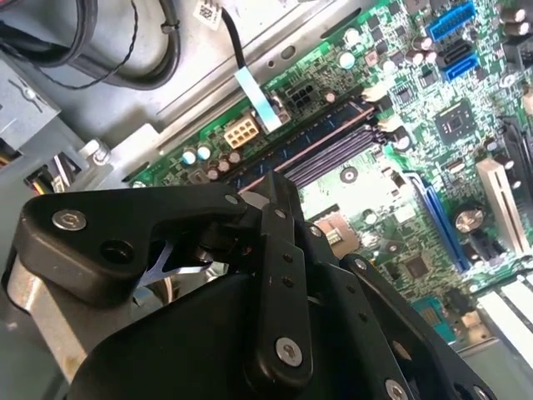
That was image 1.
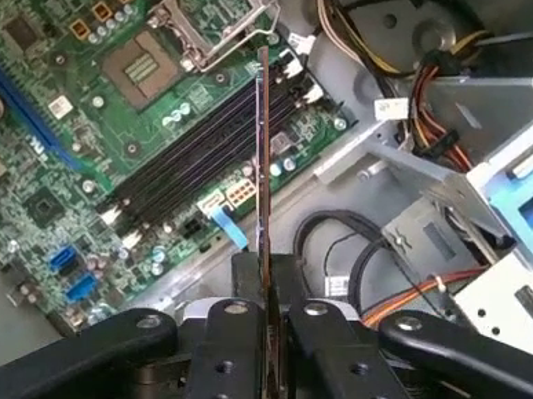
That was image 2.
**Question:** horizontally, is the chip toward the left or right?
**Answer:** Left

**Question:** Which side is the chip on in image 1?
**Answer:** Right

